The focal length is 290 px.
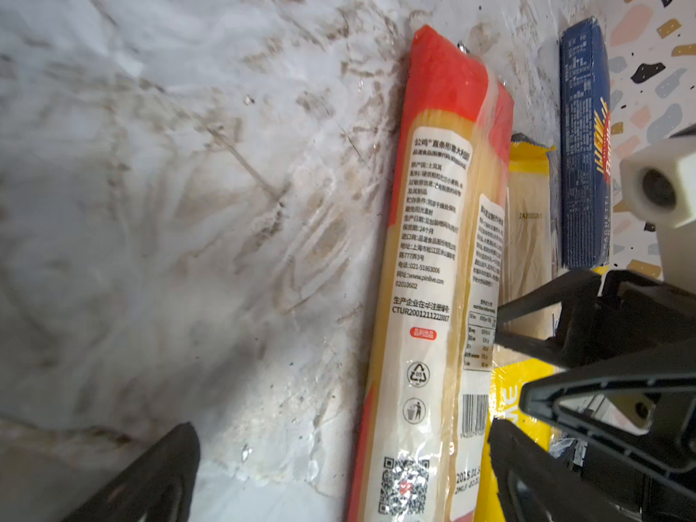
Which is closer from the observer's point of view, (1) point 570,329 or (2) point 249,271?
(2) point 249,271

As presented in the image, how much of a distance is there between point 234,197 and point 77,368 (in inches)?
2.62

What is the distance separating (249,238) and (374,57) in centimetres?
11.6

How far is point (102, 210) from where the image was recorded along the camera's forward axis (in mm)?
85

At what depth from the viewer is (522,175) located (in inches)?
8.91

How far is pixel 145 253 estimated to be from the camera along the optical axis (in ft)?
0.298

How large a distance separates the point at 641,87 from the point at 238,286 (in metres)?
0.821

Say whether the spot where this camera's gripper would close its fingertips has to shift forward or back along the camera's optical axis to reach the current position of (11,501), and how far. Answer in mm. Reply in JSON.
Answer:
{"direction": "back", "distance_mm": 21}

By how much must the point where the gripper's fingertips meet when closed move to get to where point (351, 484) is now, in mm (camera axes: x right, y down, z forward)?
(3, 52, 54)

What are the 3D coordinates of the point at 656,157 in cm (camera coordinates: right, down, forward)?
(13.9, -4.3, 13.5)

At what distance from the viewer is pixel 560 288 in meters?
0.191

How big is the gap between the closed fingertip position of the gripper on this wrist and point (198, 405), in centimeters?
5.1

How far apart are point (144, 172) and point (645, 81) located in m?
0.838

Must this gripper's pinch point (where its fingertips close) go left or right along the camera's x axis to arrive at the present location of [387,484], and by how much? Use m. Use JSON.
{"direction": "right", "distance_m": 0.020}

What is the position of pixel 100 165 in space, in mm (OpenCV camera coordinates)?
(-71, -25, 85)

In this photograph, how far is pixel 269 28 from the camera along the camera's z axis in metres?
0.121

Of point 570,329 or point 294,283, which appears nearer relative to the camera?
point 294,283

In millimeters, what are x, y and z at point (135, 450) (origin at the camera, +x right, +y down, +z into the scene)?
(-65, 54, 87)

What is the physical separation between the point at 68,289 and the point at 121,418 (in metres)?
0.038

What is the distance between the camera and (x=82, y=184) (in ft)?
0.270

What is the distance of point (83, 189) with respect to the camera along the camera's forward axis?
3.24 inches

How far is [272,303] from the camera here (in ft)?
0.388

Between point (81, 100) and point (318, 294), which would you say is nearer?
point (81, 100)

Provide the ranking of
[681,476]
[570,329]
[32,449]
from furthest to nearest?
[570,329] → [681,476] → [32,449]

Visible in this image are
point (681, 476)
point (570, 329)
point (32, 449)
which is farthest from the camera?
point (570, 329)

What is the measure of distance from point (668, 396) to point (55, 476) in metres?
0.227

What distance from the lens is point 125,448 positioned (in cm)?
8.6
